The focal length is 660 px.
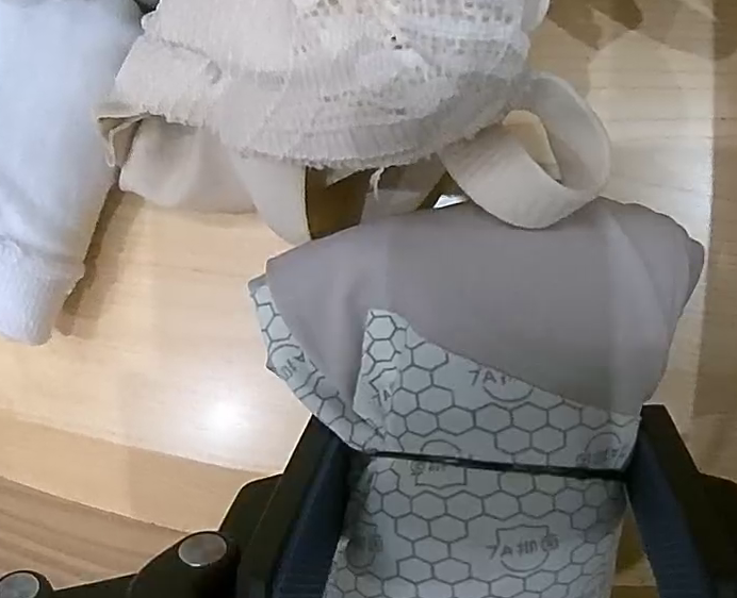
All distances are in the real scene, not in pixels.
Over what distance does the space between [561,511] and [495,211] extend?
50 mm

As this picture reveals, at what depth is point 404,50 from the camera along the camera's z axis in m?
0.087

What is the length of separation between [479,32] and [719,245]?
8.4cm

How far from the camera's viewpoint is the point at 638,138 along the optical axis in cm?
13.4

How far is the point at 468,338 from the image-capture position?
10.2cm

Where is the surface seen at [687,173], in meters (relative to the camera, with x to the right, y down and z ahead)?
(0.071, -0.028, 0.132)

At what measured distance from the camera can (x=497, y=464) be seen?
100mm

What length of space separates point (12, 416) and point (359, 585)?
0.484 ft

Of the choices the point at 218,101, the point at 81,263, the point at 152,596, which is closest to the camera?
the point at 152,596

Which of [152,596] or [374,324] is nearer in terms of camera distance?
[152,596]

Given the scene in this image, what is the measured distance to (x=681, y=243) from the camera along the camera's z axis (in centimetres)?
10.4

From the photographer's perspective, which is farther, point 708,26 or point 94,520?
point 94,520

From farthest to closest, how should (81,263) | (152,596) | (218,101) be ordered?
(81,263)
(218,101)
(152,596)

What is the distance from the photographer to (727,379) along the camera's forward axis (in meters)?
0.135

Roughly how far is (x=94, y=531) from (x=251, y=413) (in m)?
0.063

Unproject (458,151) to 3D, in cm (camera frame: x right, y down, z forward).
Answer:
(1.4, -2.4, 10.4)

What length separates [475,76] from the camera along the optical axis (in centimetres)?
8.7

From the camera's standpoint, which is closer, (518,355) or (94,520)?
(518,355)

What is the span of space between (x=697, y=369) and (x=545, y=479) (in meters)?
0.062

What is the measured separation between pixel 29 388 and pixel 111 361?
1.51 inches

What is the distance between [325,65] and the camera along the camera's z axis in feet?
0.296

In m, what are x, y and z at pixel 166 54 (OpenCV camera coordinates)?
(-0.036, -0.041, 0.104)

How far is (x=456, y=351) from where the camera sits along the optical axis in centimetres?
10.2
